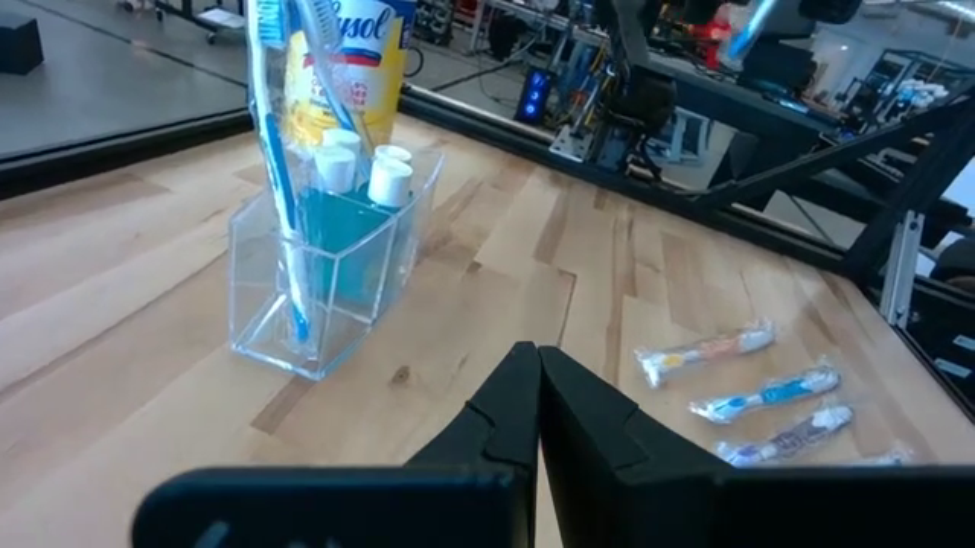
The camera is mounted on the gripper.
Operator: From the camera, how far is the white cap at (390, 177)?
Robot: About 27.4 cm
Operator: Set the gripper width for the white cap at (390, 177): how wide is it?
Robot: About 2.1 cm
